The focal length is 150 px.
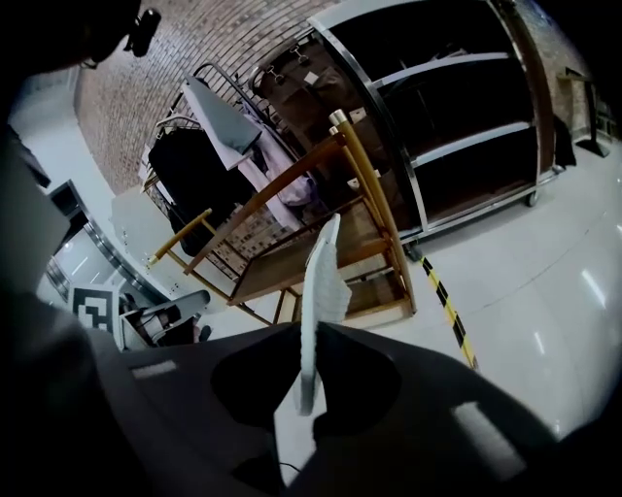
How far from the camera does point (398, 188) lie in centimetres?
48.2

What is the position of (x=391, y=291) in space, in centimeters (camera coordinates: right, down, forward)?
(36.0, 20.1, 61.3)

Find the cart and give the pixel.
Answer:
(283, 268)

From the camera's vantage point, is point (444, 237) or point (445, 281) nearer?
point (445, 281)

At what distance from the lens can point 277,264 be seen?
565 mm

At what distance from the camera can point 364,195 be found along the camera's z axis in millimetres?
487

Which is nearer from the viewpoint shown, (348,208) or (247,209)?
(247,209)

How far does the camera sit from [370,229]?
1.179 ft

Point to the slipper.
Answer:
(318, 290)

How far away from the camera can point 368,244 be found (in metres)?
0.310

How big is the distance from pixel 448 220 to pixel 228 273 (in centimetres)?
216.3

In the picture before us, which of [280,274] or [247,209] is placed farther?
[280,274]

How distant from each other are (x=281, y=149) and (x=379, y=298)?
78.6cm

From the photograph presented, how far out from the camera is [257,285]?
527 millimetres

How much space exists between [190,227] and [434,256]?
1.137 metres

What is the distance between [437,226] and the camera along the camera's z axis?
51.5cm

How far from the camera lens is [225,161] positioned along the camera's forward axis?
475mm

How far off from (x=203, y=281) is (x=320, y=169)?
653mm

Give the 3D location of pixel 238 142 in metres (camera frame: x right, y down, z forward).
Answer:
(-0.262, -0.376, 0.423)
